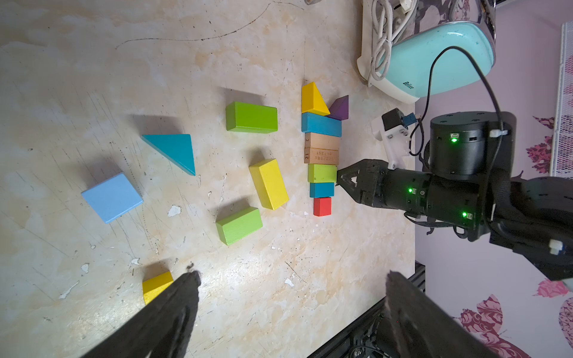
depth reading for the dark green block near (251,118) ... 25 centimetres.
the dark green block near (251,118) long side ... 7 centimetres.
